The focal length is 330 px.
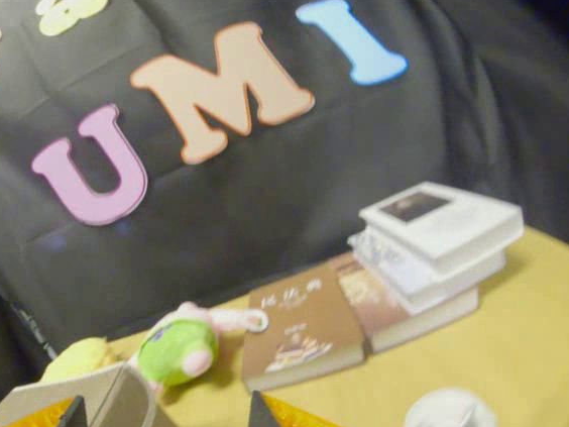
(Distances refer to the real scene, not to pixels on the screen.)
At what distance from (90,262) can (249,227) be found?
0.468 m

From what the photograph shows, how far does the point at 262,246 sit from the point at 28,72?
3.047 feet

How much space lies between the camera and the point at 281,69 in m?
0.770

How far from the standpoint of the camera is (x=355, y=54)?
767 millimetres

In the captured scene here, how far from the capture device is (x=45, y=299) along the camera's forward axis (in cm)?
77.7

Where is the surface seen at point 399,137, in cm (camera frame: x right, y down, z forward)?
(30.6, -22.7, 80.3)

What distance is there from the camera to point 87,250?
802 mm

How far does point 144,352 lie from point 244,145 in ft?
1.918

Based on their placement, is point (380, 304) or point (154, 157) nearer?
point (380, 304)

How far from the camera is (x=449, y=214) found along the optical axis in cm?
48.8

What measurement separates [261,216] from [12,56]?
3.244 feet

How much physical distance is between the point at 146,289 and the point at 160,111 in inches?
22.04

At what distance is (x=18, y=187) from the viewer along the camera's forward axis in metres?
0.763

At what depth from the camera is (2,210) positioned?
2.452ft

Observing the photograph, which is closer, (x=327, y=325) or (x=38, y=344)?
(x=327, y=325)

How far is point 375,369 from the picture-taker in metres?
0.366

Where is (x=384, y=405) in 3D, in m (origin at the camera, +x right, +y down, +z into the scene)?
(0.133, 0.226, 0.302)

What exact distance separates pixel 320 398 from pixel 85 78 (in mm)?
983

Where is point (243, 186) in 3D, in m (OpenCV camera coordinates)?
(-0.098, -0.078, 0.821)

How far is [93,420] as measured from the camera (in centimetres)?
16.8
